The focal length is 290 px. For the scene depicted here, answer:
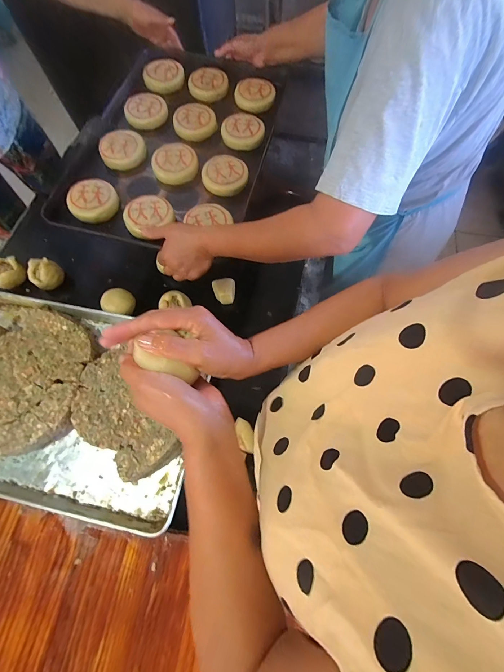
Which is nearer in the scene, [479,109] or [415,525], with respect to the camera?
[415,525]

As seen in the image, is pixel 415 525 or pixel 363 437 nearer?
pixel 415 525

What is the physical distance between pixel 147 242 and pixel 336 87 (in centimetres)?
46.9

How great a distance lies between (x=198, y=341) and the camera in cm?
28.5

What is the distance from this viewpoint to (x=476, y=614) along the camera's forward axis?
4.87 inches

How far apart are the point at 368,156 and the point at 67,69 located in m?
1.21

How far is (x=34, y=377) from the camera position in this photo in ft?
2.03

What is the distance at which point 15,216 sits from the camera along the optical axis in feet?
3.61

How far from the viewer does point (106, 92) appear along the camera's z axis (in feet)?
3.51

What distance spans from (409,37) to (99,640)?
92.8cm

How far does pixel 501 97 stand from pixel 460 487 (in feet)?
1.77

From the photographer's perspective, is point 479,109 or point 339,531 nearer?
point 339,531

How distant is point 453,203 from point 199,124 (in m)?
0.58

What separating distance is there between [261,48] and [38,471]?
3.526 ft

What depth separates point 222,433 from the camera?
0.890ft

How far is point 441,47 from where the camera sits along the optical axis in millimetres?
313

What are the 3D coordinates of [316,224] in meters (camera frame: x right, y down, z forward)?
(0.094, -0.163, 0.423)

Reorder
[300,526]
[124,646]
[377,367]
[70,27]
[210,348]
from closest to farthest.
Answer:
1. [300,526]
2. [377,367]
3. [210,348]
4. [124,646]
5. [70,27]

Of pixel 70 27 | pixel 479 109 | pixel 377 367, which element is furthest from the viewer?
pixel 70 27

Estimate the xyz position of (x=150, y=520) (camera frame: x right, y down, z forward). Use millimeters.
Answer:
(-190, 346, 544)

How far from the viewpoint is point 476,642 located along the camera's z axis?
121 millimetres

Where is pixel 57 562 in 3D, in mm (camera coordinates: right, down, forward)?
(-344, 402, 514)

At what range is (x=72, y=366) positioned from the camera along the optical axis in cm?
62.7
